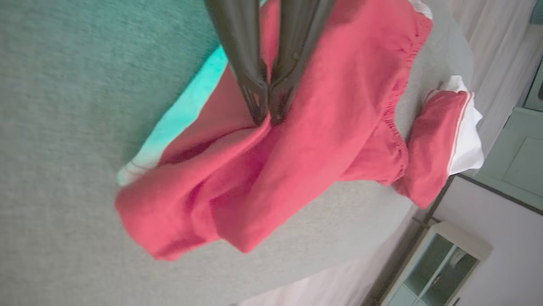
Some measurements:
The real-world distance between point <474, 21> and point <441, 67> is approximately 1354 mm.
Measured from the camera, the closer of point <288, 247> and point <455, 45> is point <288, 247>.
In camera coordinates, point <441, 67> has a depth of 310 mm.
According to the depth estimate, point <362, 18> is 127 mm from the camera.
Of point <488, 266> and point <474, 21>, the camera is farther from point <488, 266>.
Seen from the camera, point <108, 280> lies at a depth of 148 mm.
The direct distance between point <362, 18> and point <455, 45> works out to 323 mm.
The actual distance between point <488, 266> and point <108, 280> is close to 2465 mm.
